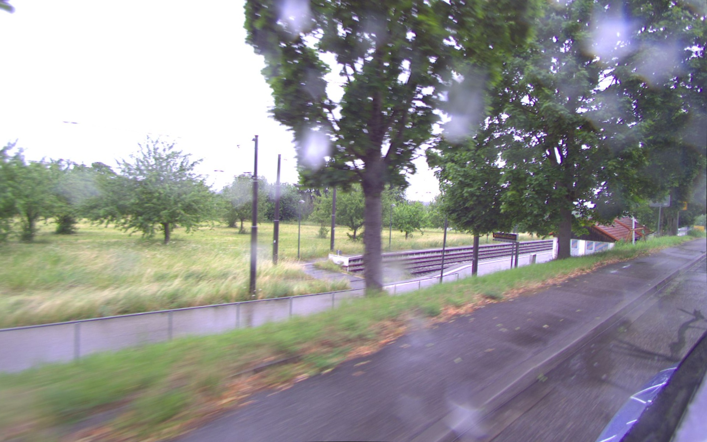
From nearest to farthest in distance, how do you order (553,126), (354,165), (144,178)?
(354,165) < (553,126) < (144,178)

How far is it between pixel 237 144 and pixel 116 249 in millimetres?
9661

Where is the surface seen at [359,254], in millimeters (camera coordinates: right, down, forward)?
(906, 3190, 32089)

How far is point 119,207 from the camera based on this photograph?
24132 mm

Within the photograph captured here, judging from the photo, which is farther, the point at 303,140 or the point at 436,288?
the point at 436,288

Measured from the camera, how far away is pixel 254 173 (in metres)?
15.8

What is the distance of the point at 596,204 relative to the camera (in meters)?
15.3

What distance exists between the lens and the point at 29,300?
38.4 ft

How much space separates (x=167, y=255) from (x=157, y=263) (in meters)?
0.85

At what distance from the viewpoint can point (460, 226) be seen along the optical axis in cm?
1564

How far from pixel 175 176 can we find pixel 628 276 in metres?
25.6

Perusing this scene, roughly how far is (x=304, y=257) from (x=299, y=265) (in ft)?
20.3

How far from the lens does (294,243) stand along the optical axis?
130 feet

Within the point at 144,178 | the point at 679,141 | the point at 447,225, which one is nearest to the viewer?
the point at 679,141

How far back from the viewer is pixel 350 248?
110 ft

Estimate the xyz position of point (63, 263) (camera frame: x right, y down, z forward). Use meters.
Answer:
(-14.26, 2.25, 18.29)

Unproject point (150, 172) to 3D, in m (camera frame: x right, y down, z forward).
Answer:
(-13.33, -2.83, 24.54)

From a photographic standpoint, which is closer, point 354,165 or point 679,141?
point 354,165

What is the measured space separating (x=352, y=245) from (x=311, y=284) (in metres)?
15.8

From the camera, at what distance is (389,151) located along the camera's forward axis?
278 inches

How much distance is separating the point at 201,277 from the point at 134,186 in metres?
9.59

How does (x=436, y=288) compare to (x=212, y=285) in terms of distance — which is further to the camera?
(x=436, y=288)

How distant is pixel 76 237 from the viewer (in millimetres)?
34598
